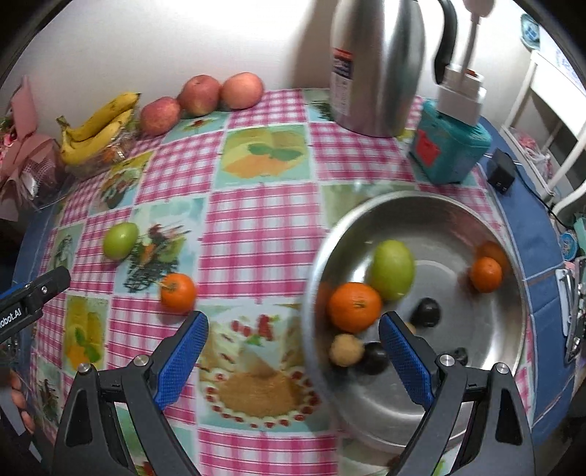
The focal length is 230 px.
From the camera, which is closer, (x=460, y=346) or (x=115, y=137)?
(x=460, y=346)

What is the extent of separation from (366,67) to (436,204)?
177 millimetres

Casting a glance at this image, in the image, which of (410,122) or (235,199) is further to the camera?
(410,122)

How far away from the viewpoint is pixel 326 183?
0.779 ft

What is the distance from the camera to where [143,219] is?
24.0 cm

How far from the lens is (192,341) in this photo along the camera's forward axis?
3.54 inches

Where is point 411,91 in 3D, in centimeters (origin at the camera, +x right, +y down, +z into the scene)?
(15.8, -21.1, 20.9)

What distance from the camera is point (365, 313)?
0.495 feet

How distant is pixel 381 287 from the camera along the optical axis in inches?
6.40

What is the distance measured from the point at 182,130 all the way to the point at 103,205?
0.185 meters

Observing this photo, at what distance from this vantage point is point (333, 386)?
0.137 m

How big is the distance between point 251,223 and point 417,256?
0.559 ft

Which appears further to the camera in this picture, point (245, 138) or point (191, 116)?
point (191, 116)

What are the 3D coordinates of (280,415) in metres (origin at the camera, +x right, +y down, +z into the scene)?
(-0.010, 0.135, 0.149)

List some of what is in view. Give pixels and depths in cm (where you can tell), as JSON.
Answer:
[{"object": "steel bowl", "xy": [482, 329]}, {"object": "green apple", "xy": [392, 269], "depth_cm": 15.9}, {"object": "teal box", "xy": [451, 147], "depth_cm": 17.6}, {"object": "steel kettle", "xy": [377, 66]}, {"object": "orange", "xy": [178, 292], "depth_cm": 17.0}]

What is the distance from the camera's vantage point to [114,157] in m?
0.289

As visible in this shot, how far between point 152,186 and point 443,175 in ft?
1.244

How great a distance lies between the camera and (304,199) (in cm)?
23.2
